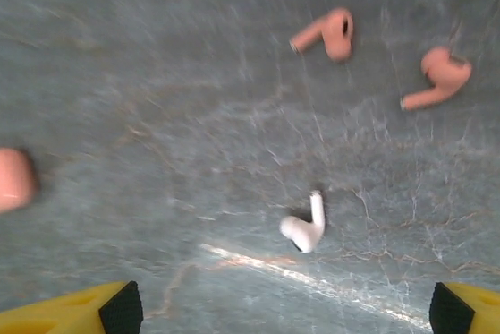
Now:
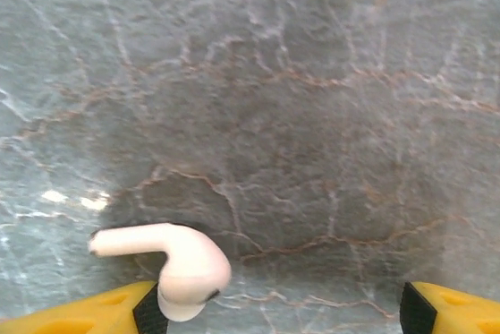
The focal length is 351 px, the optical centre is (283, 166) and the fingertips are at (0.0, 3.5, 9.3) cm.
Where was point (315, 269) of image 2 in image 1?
[407, 238]
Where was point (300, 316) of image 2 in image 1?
[400, 267]
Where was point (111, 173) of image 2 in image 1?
[311, 187]
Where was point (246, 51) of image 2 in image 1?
[371, 134]
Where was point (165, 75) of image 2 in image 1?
[337, 145]
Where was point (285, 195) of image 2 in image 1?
[390, 198]
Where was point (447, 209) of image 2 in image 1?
[478, 206]
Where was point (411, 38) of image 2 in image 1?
[445, 124]
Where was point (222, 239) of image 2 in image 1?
[359, 220]
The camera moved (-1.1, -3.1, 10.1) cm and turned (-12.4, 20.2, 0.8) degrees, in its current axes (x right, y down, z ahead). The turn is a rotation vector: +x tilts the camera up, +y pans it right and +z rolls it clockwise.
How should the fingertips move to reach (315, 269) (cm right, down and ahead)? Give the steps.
In image 1: (407, 238)
Lens distortion: small
With the camera's turn undone = (407, 238) rotated by (12.4, -20.2, -0.8) degrees = (277, 158)
Disparity in y = 158 - 269 = -111 px
Pixels from centre = 158 - 166 = -8 px
Depth = (focal length * move down - pixels from centre * move ahead) / disparity = (351 * (-3.1) - (-8) * 10.1) / (-111) = (-1088.1 - (-80.8)) / (-111) = -1007.3 / (-111) = 9.1 cm
Right of the camera = (x - centre x) * depth / focal length = (315 - 283) * 9.1 / 351 = 0.8 cm
Down from the camera = (y - centre y) * depth / focal length = (269 - 166) * 9.1 / 351 = 2.7 cm
Offset = (right, down, depth) - fingertips = (0.8, 2.7, 9.1) - (0.0, 3.5, 9.3) = (0.8, -0.8, -0.2) cm
Would the fingertips close on that exact spot? yes
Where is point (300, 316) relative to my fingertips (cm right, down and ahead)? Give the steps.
In image 1: (400, 267)
Lens distortion: small
With the camera's turn undone = (400, 267) rotated by (12.4, -20.2, -0.8) degrees = (271, 184)
Disparity in y = 184 - 316 = -132 px
Pixels from centre = 184 - 166 = 18 px
Depth = (focal length * move down - pixels from centre * move ahead) / disparity = (351 * (-3.1) - 18 * 10.1) / (-132) = (-1088.1 - 181.8) / (-132) = -1269.9 / (-132) = 9.6 cm
Right of the camera = (x - centre x) * depth / focal length = (300 - 283) * 9.6 / 351 = 0.5 cm
Down from the camera = (y - centre y) * depth / focal length = (316 - 166) * 9.6 / 351 = 4.1 cm
Offset = (right, down, depth) - fingertips = (0.5, 4.1, 9.6) - (0.0, 3.5, 9.3) = (0.5, 0.6, 0.3) cm
Would the fingertips close on that exact spot? yes
